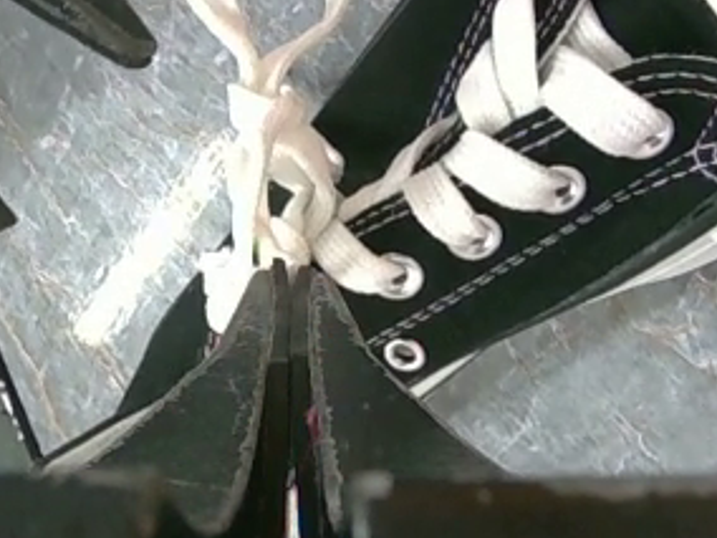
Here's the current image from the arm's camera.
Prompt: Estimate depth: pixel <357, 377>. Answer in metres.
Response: It's roughly 0.103 metres from the lens.

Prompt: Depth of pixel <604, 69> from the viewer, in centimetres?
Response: About 16.5 centimetres from the camera.

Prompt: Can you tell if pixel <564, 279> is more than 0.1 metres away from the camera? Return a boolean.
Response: true

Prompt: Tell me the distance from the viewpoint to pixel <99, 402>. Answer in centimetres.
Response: Maybe 35.6 centimetres.

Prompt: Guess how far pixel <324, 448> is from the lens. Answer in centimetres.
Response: I'd estimate 8.5 centimetres.

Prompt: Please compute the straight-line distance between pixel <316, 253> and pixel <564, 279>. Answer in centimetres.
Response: ~4.8 centimetres

